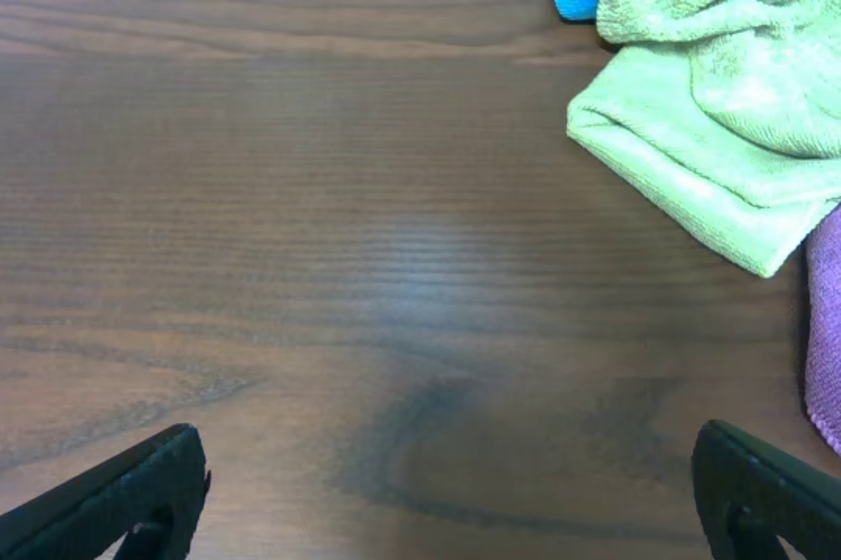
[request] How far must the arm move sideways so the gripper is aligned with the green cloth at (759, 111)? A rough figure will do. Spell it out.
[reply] Right: fifteen centimetres
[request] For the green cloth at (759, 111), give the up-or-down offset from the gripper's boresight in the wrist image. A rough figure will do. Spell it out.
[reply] Up: four centimetres
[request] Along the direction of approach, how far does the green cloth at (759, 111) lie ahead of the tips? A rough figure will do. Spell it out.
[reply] Eighteen centimetres
